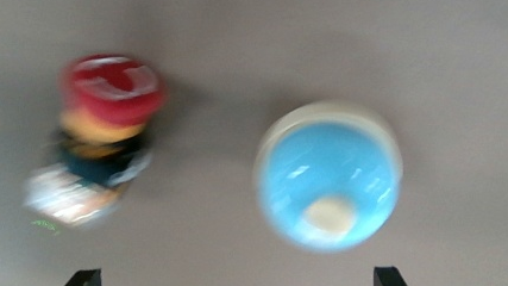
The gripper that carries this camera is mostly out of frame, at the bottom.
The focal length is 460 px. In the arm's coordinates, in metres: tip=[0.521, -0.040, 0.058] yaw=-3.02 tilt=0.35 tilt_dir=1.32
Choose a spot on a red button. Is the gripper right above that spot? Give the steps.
Red button: at (115, 87)
Spot straight below the gripper: (261, 176)
Offset right in the picture ≈ -0.056 m
Offset up in the picture ≈ 0.052 m
Picture right, in the arm's axes = (cos(yaw), sin(yaw)) = (cos(-3.02), sin(-3.02)) = (-0.993, -0.121)
Picture up, in the arm's axes = (-sin(yaw), cos(yaw)) = (0.121, -0.993)
Move = offset right × picture right + offset up × picture up = -0.056 × (-0.993, -0.121) + 0.052 × (0.121, -0.993) = (0.062, -0.045) m
New position = tip + move = (0.521, -0.040) + (0.062, -0.045) = (0.583, -0.085) m
Distance to move = √(0.062² + (-0.045)²) = 0.077 m
Lined up (within 0.02 m)? 0.077 ≥ 0.02, so no
